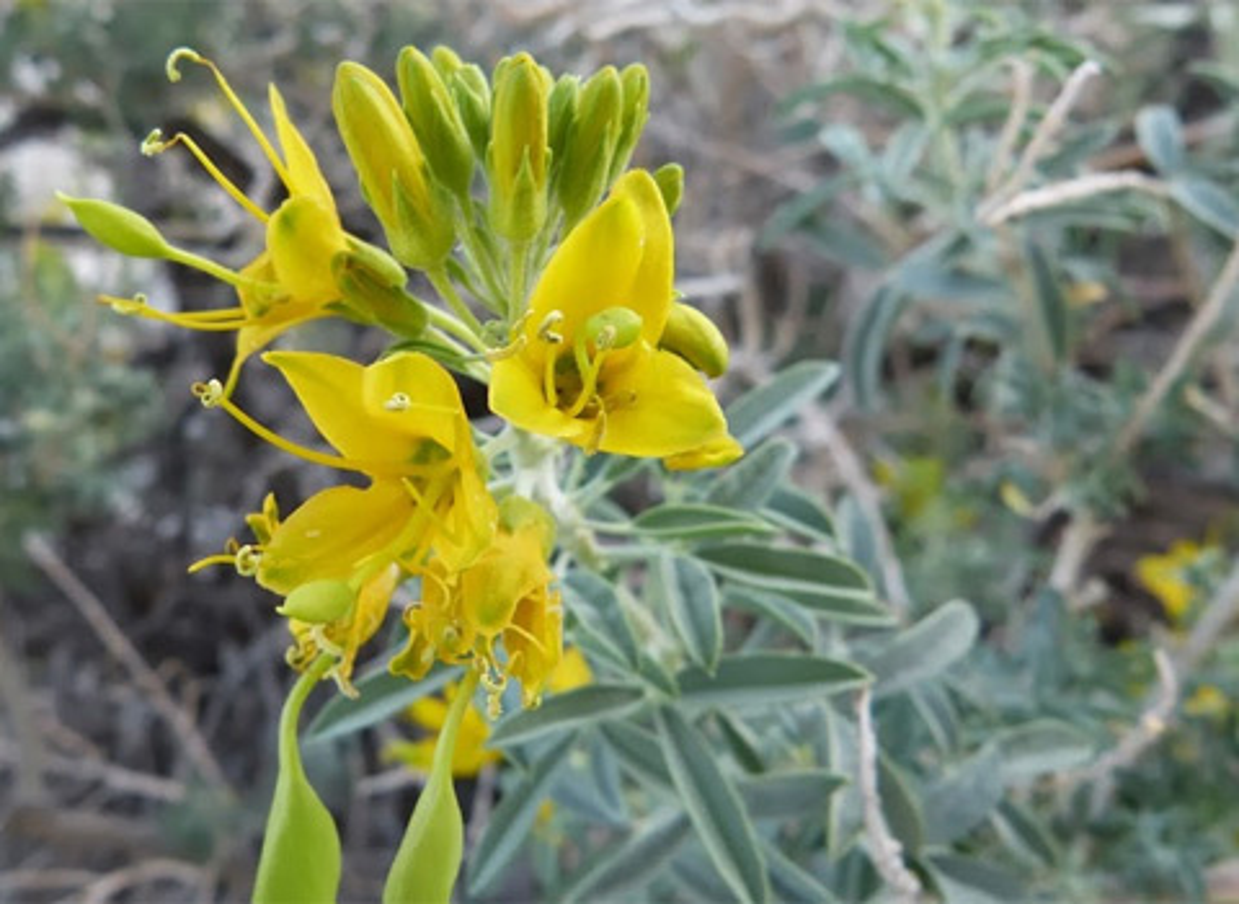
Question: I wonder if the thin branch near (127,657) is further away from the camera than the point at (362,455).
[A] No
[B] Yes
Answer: [B] Yes

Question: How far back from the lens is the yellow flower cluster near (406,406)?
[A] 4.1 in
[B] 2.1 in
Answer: [A] 4.1 in

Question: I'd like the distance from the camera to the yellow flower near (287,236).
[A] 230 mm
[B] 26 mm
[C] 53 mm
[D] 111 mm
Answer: [D] 111 mm

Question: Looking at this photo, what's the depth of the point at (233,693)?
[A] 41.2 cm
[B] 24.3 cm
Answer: [B] 24.3 cm

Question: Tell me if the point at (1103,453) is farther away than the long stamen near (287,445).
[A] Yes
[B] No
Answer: [A] Yes

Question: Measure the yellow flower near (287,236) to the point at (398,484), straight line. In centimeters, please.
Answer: 1.6 cm.

